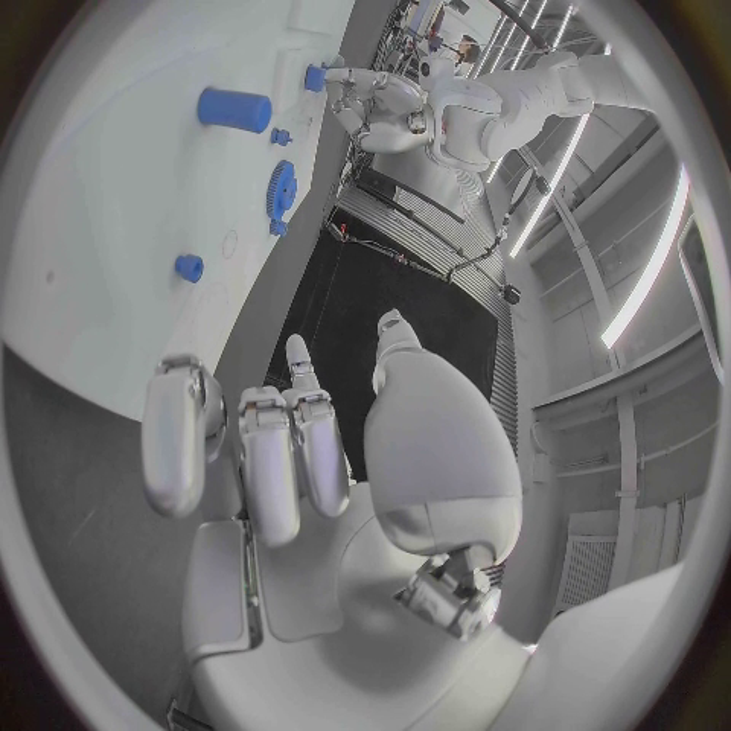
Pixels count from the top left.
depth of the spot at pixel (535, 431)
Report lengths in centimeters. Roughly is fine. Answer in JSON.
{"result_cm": 147}
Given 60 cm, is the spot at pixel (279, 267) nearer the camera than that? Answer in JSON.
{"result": true}
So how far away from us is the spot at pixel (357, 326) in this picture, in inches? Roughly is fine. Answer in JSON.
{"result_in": 38}
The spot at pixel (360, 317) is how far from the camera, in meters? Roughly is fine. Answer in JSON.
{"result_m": 0.98}
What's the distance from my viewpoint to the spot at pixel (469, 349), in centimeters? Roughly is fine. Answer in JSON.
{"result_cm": 120}
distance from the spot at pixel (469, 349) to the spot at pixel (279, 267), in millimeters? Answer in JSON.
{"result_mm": 1212}
